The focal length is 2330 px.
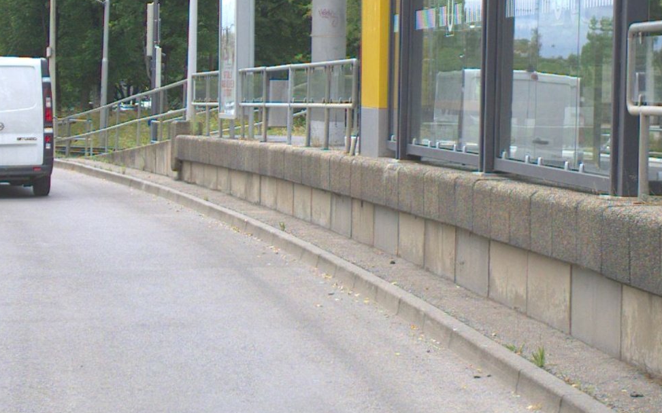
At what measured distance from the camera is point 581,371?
11.8 meters

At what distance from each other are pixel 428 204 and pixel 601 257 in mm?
5647

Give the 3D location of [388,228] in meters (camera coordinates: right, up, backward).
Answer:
(0.50, -0.19, -20.33)

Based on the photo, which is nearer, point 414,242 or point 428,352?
point 428,352

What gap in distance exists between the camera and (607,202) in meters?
13.2

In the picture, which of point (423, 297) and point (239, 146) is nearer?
point (423, 297)

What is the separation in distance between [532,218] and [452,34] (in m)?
4.62

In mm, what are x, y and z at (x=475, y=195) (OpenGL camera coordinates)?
(978, 74, -15892)

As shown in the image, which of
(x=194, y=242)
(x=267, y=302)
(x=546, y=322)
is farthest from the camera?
(x=194, y=242)

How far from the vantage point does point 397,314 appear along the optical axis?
16000 mm

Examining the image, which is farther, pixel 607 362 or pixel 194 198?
pixel 194 198

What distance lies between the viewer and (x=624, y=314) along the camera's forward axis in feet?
39.6

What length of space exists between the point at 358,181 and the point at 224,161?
998 cm

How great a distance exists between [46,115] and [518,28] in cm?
1633

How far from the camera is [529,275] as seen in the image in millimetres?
14681

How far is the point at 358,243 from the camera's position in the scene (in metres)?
21.2

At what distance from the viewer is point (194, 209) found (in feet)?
94.9

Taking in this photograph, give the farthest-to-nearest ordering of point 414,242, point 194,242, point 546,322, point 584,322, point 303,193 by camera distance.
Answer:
1. point 303,193
2. point 194,242
3. point 414,242
4. point 546,322
5. point 584,322

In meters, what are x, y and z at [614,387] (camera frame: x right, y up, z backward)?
(1.34, -0.85, -11.14)

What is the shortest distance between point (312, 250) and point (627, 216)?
968 cm

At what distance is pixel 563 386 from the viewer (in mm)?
11304

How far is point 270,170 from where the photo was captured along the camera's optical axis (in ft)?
89.8

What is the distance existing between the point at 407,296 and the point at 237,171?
1482cm
